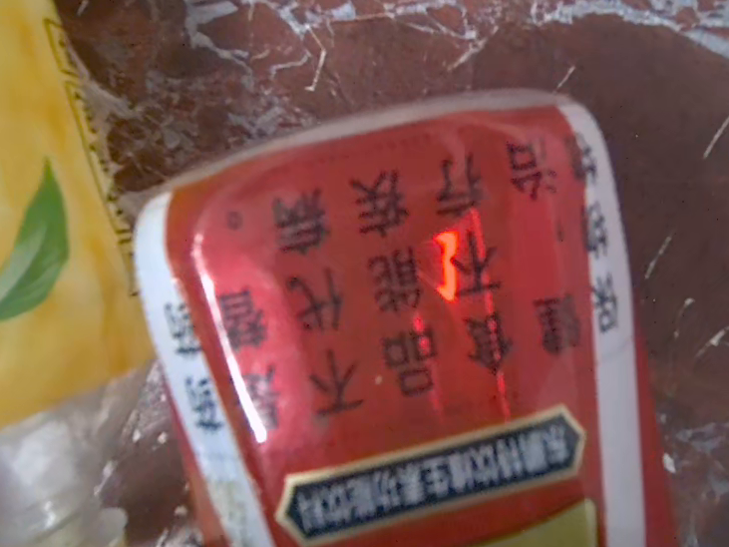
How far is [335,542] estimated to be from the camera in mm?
82

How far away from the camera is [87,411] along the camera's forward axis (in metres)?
0.11

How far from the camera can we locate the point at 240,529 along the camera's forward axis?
86mm

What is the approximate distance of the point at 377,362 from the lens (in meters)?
0.08

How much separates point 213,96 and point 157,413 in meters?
0.06

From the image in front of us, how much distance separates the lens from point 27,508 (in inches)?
4.49

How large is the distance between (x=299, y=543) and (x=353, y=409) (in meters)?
0.02

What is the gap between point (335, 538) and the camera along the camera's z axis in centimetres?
8.2

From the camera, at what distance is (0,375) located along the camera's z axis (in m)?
0.10

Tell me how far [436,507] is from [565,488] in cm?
1.5

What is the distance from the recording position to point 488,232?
0.246ft

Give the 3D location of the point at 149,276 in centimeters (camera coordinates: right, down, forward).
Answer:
(-2.4, 0.0, 8.2)

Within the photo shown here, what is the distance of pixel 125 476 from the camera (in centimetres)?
15.5

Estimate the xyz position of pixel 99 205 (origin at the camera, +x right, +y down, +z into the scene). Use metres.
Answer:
(-0.042, -0.011, 0.119)

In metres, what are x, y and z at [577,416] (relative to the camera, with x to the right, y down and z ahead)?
(0.026, 0.016, 0.078)

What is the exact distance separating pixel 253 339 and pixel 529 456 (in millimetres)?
34
